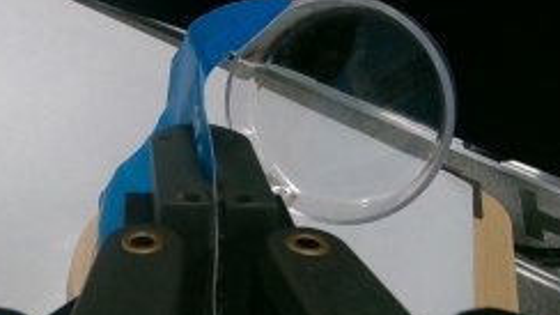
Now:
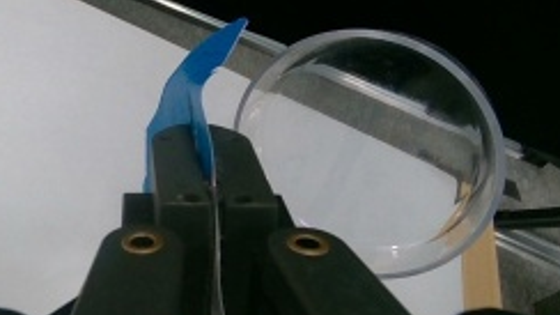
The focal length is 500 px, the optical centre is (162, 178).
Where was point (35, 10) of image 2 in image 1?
[67, 23]
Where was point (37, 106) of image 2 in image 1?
[64, 105]
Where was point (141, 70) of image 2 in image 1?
[161, 77]
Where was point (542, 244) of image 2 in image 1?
out of view
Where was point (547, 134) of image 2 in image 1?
out of view
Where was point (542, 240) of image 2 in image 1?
out of view
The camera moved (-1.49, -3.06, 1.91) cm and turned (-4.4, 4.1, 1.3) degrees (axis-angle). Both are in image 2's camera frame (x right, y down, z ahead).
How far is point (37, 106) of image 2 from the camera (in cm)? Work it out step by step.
In image 1: (64, 105)
Lens distortion: small
Corrected for the turn = (64, 105) rotated by (4.4, -4.1, -1.3) degrees = (22, 66)
Parallax in y = 66 - 106 = -40 px
Pixels from centre = 66 - 178 = -112 px
Depth = (focal length * move down - pixels from centre * move ahead) / parallax = (500 * (-3.06) - (-112) * 1.91) / (-40) = (-1530 - (-213.92)) / (-40) = -1316.08 / (-40) = 32.9 cm
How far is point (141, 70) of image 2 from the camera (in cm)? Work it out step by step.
In image 1: (161, 77)
Lens distortion: small
Corrected for the turn = (161, 77) rotated by (4.4, -4.1, -1.3) degrees = (122, 36)
Parallax in y = 36 - 70 = -34 px
Pixels from centre = 36 - 178 = -142 px
Depth = (focal length * move down - pixels from centre * move ahead) / parallax = (500 * (-3.06) - (-142) * 1.91) / (-34) = (-1530 - (-271.22)) / (-34) = -1258.78 / (-34) = 37.0 cm
